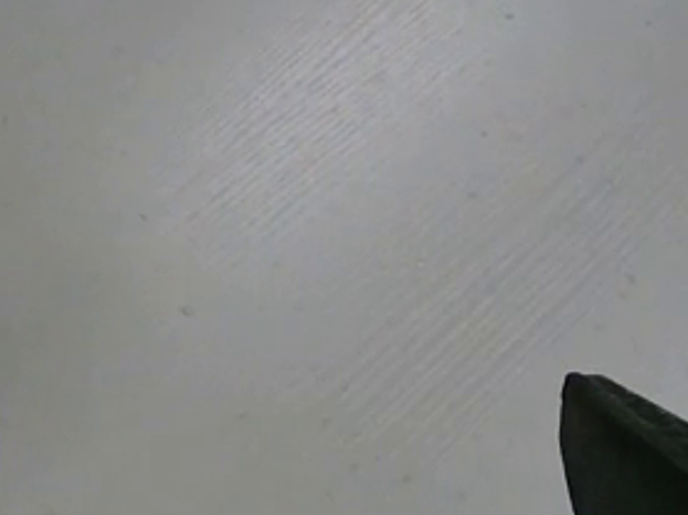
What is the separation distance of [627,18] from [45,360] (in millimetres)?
265

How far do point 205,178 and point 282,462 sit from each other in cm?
11.1

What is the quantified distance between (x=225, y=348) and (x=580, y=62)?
18.1 cm

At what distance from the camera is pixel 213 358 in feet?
1.173

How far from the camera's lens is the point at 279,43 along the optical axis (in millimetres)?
380

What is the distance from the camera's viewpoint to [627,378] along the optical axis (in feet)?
1.219

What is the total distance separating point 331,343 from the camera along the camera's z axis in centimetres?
36.3

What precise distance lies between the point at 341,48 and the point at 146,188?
94 mm

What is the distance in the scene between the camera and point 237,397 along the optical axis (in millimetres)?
356

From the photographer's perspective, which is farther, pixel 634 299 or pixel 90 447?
pixel 634 299

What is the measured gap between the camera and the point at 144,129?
36.9 centimetres

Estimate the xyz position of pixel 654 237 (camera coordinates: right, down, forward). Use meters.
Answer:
(0.121, -0.008, 0.382)

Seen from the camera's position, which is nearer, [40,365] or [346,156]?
[40,365]

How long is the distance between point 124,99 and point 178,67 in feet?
0.080

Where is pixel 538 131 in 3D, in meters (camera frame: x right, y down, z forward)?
(0.076, -0.049, 0.384)

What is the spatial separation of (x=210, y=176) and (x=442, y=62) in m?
0.102

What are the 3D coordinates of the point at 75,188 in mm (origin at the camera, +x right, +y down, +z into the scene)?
(-102, -26, 363)

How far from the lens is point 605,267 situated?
37.8 centimetres

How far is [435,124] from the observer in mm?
381

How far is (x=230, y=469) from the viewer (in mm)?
352
